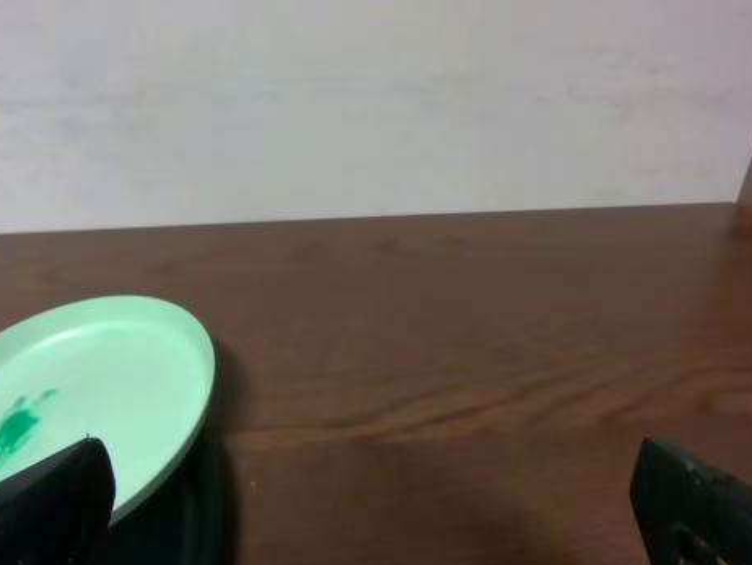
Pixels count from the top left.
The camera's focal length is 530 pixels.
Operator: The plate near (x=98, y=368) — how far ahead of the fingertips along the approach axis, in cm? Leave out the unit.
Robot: 21.7
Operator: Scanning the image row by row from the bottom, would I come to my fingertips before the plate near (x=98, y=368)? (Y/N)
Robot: Y
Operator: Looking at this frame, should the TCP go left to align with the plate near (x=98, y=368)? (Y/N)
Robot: Y
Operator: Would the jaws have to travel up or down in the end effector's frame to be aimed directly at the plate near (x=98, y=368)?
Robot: down
